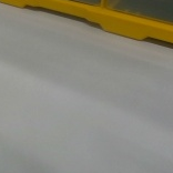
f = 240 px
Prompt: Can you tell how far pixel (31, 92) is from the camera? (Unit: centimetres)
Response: about 22.8 centimetres

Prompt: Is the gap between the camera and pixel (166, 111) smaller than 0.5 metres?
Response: yes

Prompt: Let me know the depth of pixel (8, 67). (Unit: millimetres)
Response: about 255 millimetres

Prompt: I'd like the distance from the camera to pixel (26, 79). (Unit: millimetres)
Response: about 242 millimetres

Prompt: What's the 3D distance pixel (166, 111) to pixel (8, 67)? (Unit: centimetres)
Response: about 16.5 centimetres

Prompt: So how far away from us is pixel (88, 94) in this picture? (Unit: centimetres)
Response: about 23.0 centimetres

